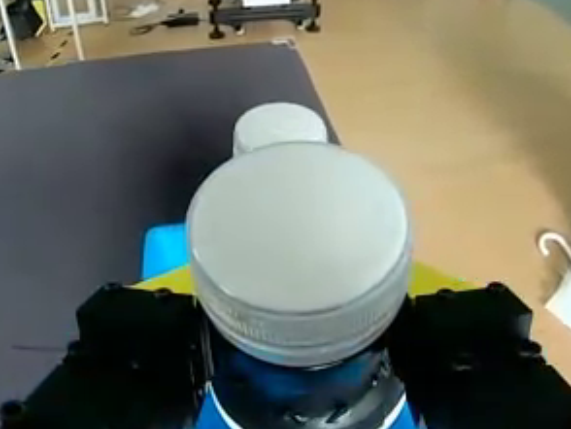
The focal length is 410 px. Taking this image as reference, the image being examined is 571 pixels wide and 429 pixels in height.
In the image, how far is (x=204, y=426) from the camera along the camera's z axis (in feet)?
0.868

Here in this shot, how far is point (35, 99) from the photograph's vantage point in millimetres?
527

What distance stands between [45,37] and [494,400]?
303.6 centimetres

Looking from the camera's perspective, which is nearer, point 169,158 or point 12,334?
point 12,334

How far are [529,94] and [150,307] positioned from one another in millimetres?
2321

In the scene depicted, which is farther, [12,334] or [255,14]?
[255,14]

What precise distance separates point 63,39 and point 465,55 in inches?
102.04

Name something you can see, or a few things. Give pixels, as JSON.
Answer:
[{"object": "bottle", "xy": [300, 230]}]

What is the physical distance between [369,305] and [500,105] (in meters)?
2.098

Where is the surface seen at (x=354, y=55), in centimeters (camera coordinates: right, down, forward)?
(37.8, -87.1, 211.8)

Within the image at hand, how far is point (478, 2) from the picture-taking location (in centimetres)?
270.4

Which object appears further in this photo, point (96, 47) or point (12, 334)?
point (96, 47)

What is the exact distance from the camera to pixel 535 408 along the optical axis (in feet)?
0.188

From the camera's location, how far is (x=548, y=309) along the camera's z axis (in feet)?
3.642

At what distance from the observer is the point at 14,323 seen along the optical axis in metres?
0.305

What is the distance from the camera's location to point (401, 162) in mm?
1581

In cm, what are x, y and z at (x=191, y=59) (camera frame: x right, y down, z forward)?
(-15.3, -23.9, 60.5)

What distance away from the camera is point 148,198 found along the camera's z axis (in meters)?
0.414
